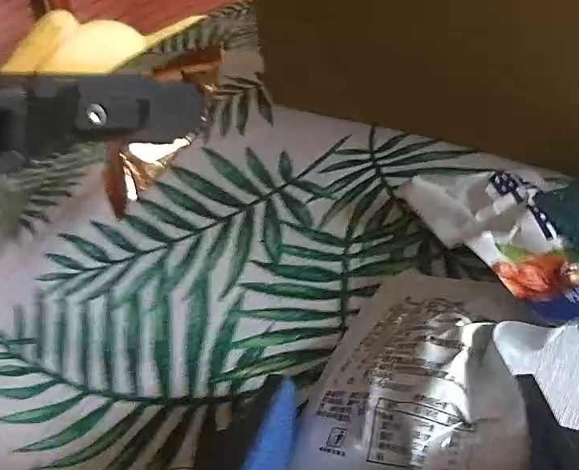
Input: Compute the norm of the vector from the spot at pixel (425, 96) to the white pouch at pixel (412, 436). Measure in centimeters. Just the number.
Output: 14
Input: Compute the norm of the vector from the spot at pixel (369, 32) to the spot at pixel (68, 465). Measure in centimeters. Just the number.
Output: 19
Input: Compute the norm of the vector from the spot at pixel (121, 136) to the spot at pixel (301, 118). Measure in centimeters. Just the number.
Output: 12
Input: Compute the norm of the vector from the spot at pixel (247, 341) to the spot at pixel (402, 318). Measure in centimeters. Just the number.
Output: 5
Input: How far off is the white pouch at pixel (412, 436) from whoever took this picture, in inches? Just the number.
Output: 4
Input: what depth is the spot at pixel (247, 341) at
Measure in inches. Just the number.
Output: 6
